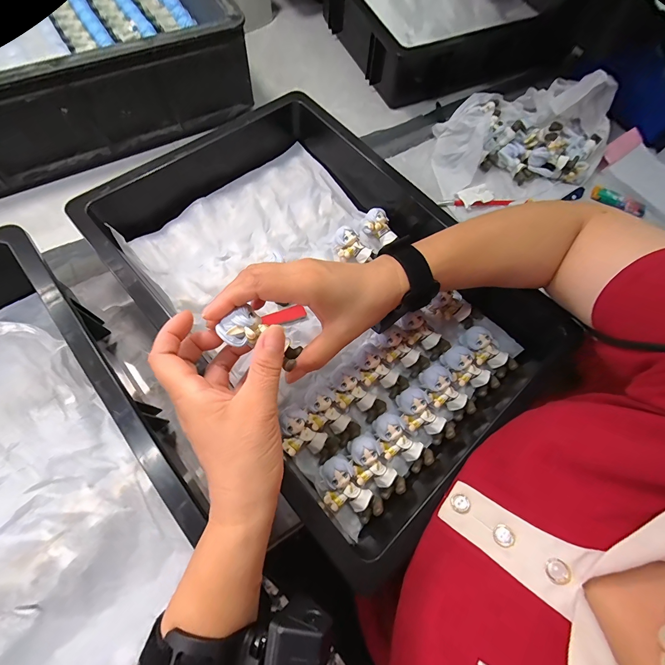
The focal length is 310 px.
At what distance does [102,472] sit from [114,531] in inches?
2.00

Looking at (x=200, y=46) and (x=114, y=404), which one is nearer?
(x=114, y=404)

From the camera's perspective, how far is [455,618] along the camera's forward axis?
0.181 m

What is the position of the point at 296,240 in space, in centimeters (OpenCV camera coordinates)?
(-4.5, -11.6, 39.6)

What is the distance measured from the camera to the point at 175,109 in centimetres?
43.7

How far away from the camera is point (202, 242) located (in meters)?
0.377

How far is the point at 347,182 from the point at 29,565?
20.10 inches

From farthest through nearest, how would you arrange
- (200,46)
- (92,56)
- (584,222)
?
1. (200,46)
2. (92,56)
3. (584,222)

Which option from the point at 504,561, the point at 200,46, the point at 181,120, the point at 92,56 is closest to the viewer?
the point at 504,561

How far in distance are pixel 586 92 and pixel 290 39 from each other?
465mm

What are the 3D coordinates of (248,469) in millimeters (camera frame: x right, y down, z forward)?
(-46, 76, 173)

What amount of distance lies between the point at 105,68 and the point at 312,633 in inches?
22.04

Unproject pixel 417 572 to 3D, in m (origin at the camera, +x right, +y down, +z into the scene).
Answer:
(0.058, 0.163, 0.213)

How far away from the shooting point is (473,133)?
43.7cm

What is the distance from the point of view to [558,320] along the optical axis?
1.008 feet

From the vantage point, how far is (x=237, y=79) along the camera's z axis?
0.448m

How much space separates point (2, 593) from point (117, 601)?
3.30 inches

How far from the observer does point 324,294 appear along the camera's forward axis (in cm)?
22.6

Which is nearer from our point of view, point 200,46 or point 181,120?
point 200,46

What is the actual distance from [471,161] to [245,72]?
34.7 centimetres

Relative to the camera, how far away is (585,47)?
41.0cm

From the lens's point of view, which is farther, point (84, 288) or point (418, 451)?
point (84, 288)

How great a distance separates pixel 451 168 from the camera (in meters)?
0.468
